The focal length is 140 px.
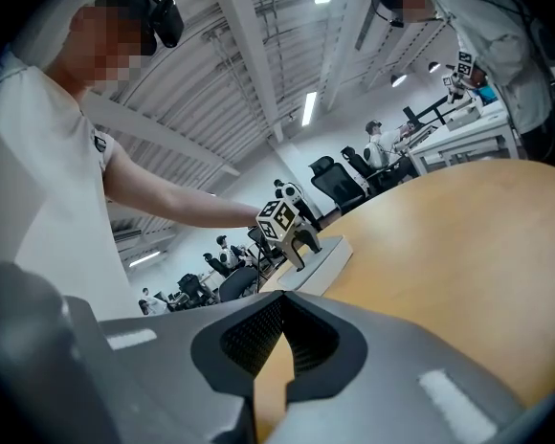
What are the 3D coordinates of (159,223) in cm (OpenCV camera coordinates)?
(-382.8, 3.5, 402.7)

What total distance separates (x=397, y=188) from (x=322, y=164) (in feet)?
3.866

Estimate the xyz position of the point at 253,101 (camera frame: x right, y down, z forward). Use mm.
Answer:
(-546, -2550, 2579)

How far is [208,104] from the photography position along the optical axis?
198.4 cm

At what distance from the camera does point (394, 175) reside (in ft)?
5.238

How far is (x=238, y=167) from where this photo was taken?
4.577 m

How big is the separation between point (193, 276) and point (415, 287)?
468.6 centimetres

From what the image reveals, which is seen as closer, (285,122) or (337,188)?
(337,188)

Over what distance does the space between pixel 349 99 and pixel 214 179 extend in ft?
17.125

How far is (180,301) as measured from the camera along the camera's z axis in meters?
3.275

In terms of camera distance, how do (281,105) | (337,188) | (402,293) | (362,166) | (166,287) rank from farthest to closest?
(166,287), (281,105), (362,166), (337,188), (402,293)

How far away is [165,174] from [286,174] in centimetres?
333.3

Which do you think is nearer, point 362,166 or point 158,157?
point 362,166

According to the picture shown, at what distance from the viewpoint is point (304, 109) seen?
8.946ft

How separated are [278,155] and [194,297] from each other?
193.66 inches

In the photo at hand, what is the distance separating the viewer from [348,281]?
31.0 centimetres

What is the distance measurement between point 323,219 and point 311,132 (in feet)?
9.369

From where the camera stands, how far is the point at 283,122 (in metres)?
3.765

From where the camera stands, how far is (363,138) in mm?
3840

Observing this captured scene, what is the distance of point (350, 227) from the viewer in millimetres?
594

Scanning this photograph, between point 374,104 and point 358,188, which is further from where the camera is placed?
point 374,104

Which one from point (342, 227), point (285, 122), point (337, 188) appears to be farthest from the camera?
point (285, 122)

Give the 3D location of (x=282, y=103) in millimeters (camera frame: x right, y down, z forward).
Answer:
(97, -2911, 3016)
